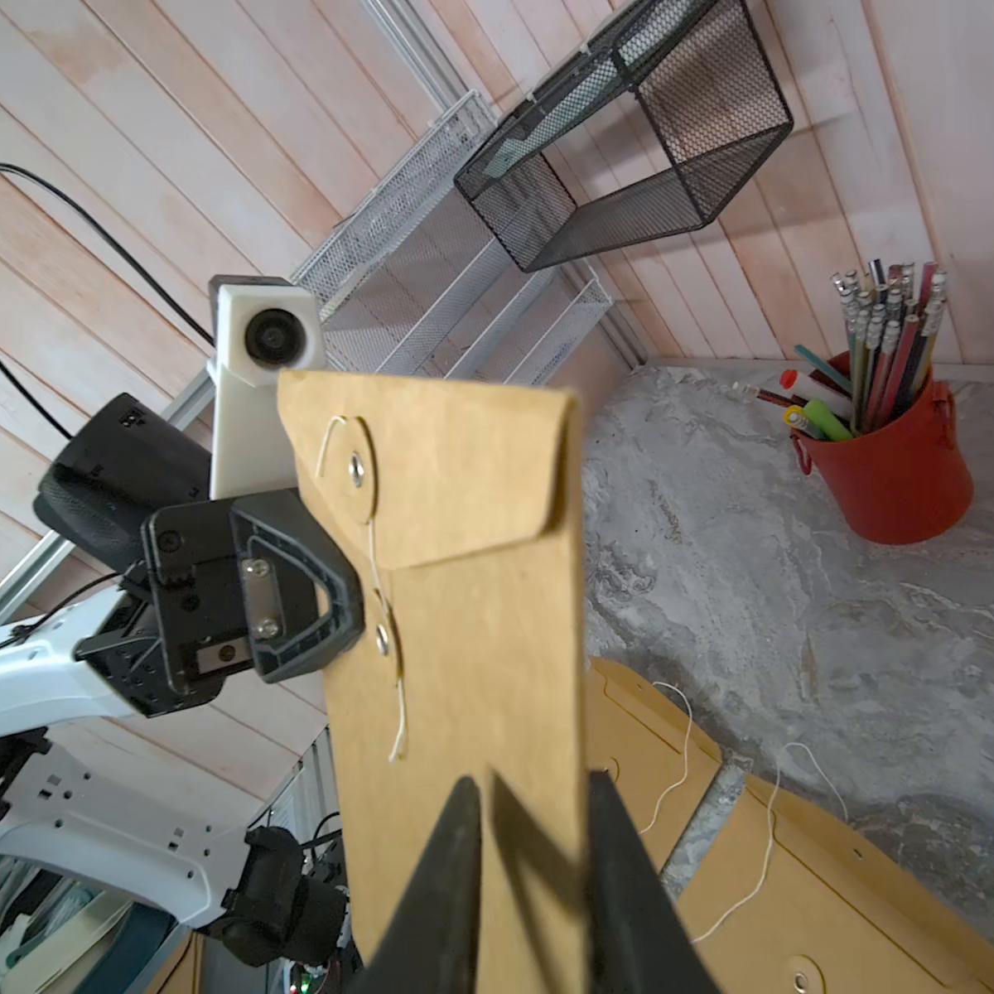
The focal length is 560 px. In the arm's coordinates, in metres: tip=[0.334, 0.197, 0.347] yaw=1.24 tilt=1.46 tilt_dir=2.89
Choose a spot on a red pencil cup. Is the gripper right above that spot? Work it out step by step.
Red pencil cup: at (896, 474)
Going straight down, the gripper lands at: (539, 807)
Error right in the image ≈ 0.124 m
Error up in the image ≈ 0.282 m
Image right, in the arm's axes = (cos(yaw), sin(yaw)) = (cos(1.24), sin(1.24)) = (0.325, 0.946)
Image up, in the arm's axes = (-sin(yaw), cos(yaw)) = (-0.946, 0.325)
Move = error right × image right + error up × image up = 0.124 × (0.325, 0.946) + 0.282 × (-0.946, 0.325) = (-0.226, 0.209) m
New position = tip + move = (0.334, 0.197) + (-0.226, 0.209) = (0.108, 0.406) m
Length of the move = √((-0.226)² + 0.209²) = 0.308 m
Lined up (within 0.02 m)? 0.308 ≥ 0.02, so no
